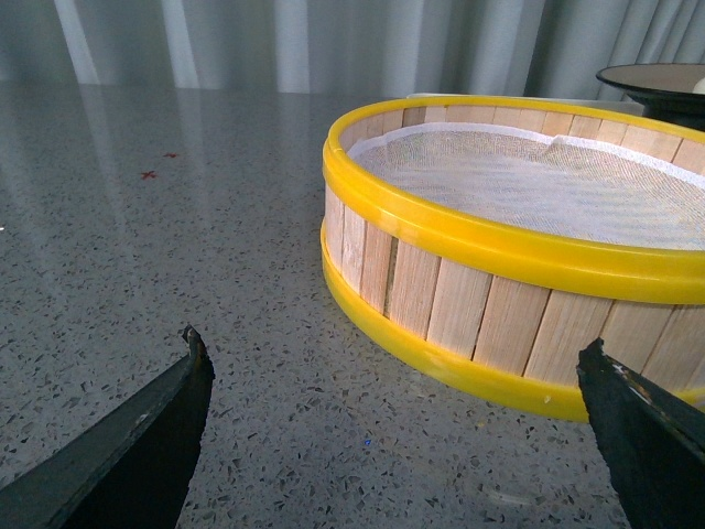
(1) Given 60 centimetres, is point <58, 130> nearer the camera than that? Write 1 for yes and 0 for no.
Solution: 1
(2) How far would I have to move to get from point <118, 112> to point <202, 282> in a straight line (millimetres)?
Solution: 396
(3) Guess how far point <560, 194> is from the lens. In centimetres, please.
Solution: 26.6
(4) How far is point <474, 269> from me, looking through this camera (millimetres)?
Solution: 141
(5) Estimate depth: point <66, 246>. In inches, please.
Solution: 9.6
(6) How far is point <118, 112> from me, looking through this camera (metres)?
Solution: 0.506
